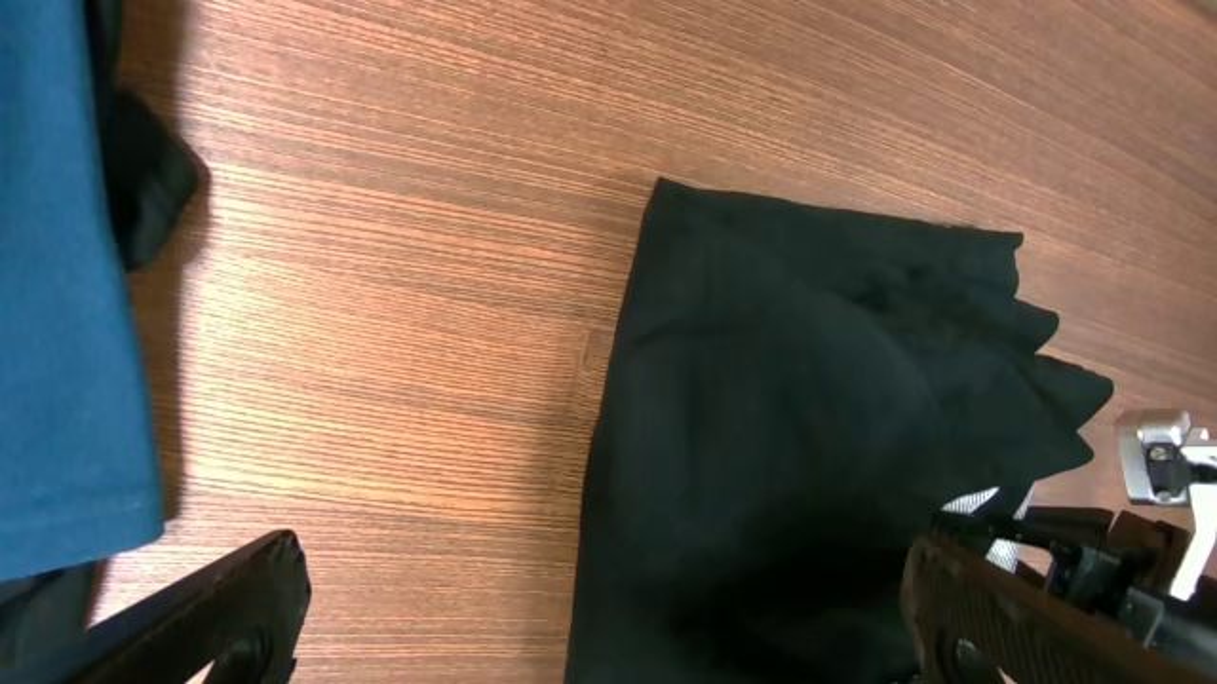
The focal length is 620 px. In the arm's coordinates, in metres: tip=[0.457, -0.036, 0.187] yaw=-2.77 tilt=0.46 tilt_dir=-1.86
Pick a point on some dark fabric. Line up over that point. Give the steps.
Dark fabric: pixel (833, 392)
Spot straight below the gripper: (481, 376)
Gap right in the picture ≈ 0.183 m
Gap up in the picture ≈ -0.012 m
Picture right, in the arm's axes = (cos(yaw), sin(yaw)) = (cos(-2.77), sin(-2.77)) = (-0.932, -0.363)
Picture up, in the arm's axes = (-sin(yaw), cos(yaw)) = (0.363, -0.932)
Move = gap right × picture right + gap up × picture up = 0.183 × (-0.932, -0.363) + (-0.012) × (0.363, -0.932) = (-0.175, -0.055) m
New position = tip + move = (0.457, -0.036) + (-0.175, -0.055) = (0.282, -0.091) m
Distance to move = √((-0.175)² + (-0.055)²) = 0.183 m
Lined up before moving (within 0.02 m)? 0.183 ≥ 0.02, so no
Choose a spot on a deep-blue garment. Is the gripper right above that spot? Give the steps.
Deep-blue garment: pixel (78, 453)
Spot straight below the gripper: (481, 376)
Gap right in the picture ≈ -0.148 m
Gap up in the picture ≈ -0.021 m
Picture right, in the arm's axes = (cos(yaw), sin(yaw)) = (cos(-2.77), sin(-2.77)) = (-0.932, -0.363)
Picture up, in the arm's axes = (-sin(yaw), cos(yaw)) = (0.363, -0.932)
Move = gap right × picture right + gap up × picture up = -0.148 × (-0.932, -0.363) + (-0.021) × (0.363, -0.932) = (0.130, 0.073) m
New position = tip + move = (0.457, -0.036) + (0.130, 0.073) = (0.587, 0.037) m
Distance to move = √(0.130² + 0.073²) = 0.149 m
Lined up (within 0.02 m)? 0.149 ≥ 0.02, so no
